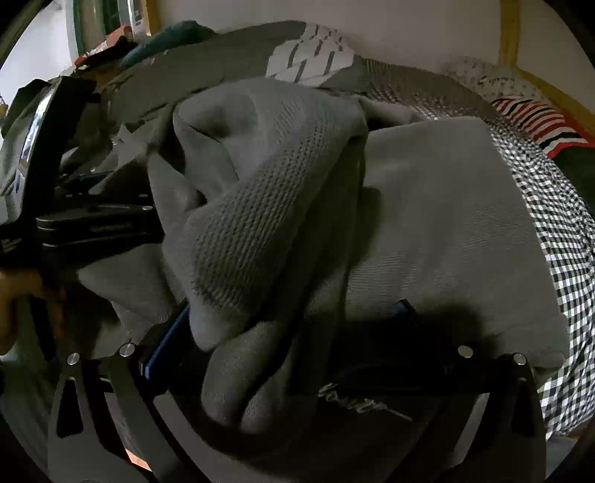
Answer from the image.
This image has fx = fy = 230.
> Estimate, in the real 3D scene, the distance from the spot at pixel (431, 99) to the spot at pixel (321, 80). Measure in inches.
10.3 in
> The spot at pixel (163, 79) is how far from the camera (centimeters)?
40.7 cm
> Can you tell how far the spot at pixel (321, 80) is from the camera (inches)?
15.6 in
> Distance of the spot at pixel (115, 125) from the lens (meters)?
0.412 m
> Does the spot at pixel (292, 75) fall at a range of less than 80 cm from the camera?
Yes
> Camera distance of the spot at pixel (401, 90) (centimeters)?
41.8 cm
